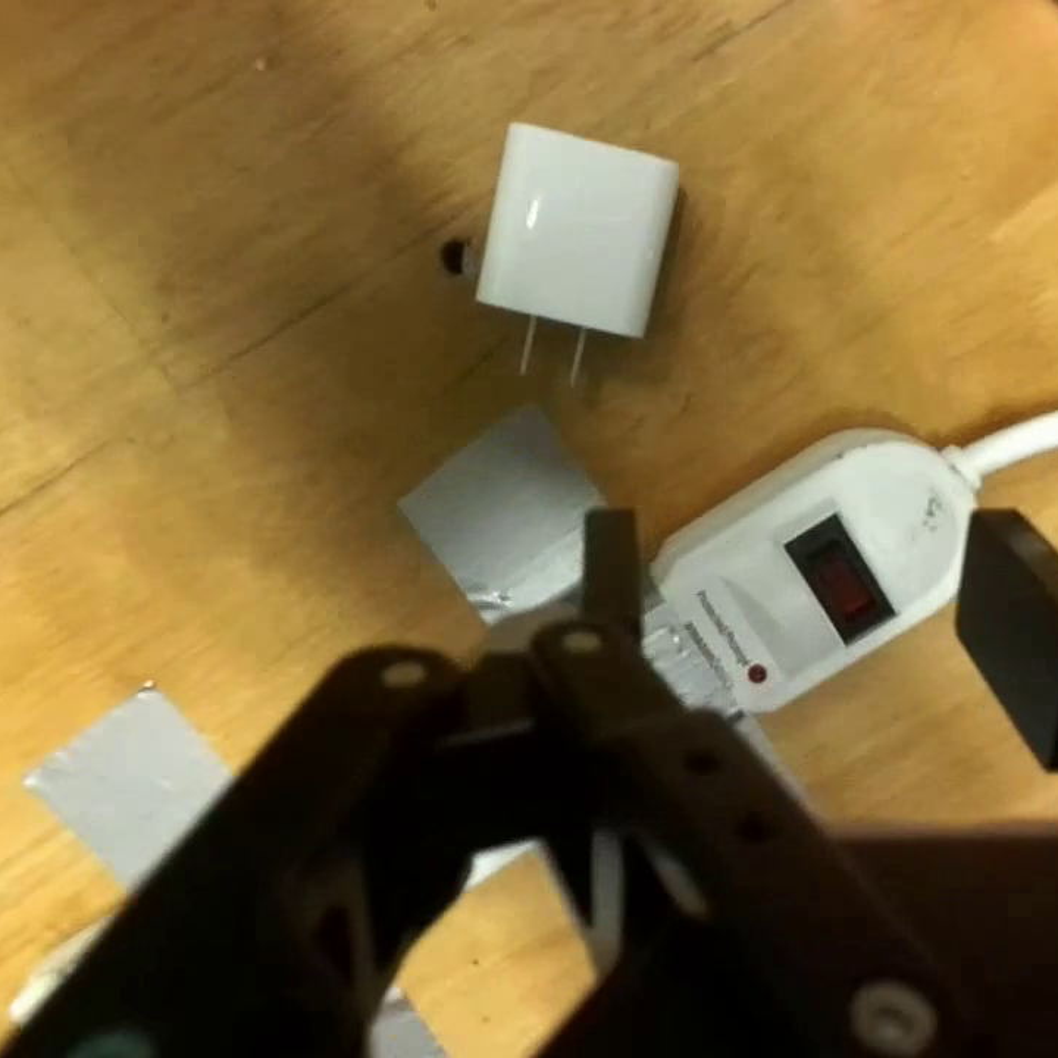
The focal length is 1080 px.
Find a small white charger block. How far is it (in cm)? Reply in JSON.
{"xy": [582, 193], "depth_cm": 25.4}
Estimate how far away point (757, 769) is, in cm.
9.3
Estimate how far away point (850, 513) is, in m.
0.27
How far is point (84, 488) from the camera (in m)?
0.28
